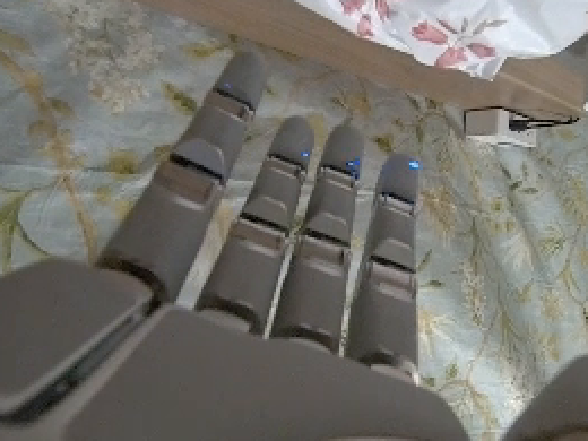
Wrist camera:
### Give me the depth of pixel (575, 263).
(A) 172.6 cm
(B) 104.8 cm
B

### Say the depth of pixel (503, 157).
(A) 50.0 cm
(B) 97.0 cm
(C) 25.8 cm
(D) 188.2 cm
B

### Quick check: how far is pixel (315, 109) from pixel (582, 168)?
(A) 15.8 cm
(B) 33.0 cm
(C) 7.5 cm
(D) 69.0 cm
D

